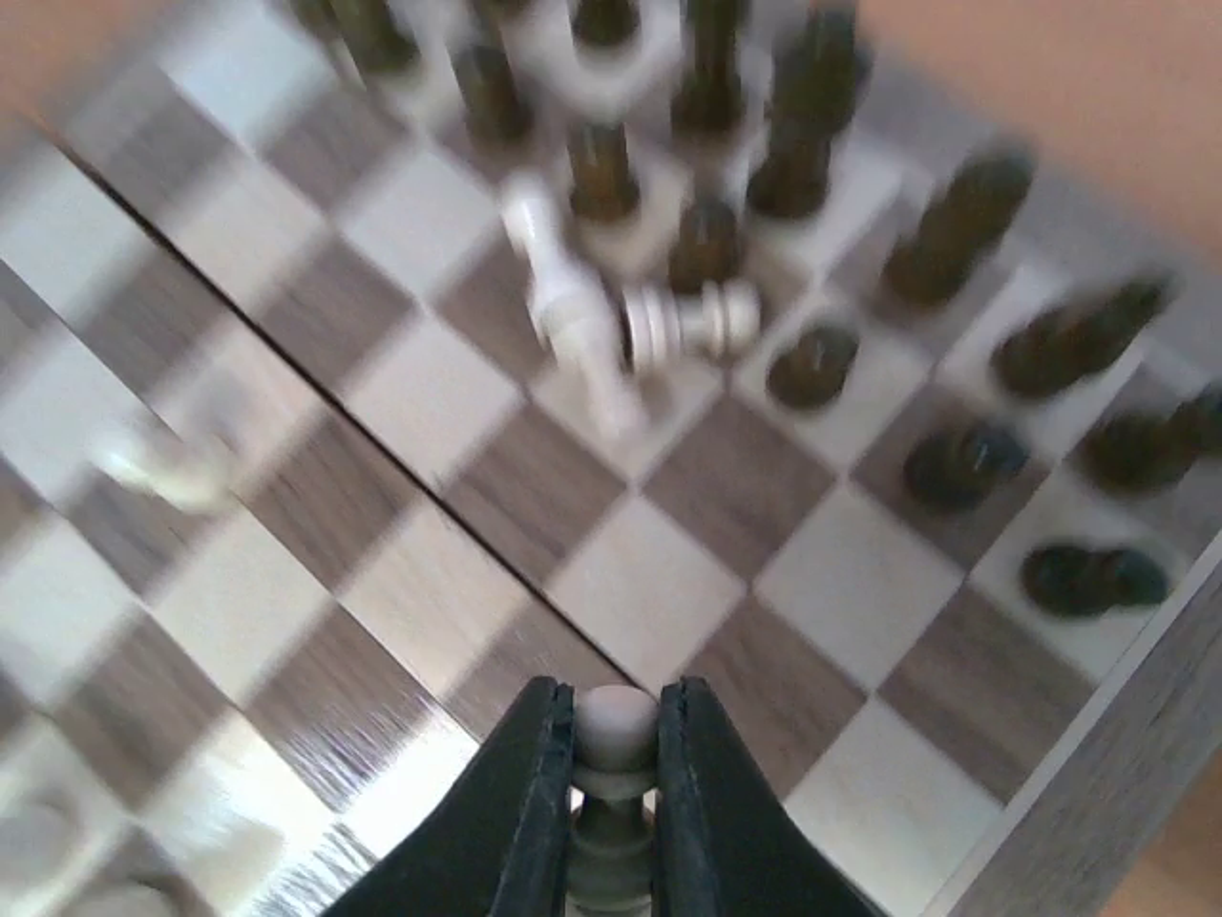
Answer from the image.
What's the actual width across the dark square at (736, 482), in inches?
1.1 inches

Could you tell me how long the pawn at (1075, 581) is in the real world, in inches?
1.0 inches

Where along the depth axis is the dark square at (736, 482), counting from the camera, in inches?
6.0 inches

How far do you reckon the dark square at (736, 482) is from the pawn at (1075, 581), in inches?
2.5 inches

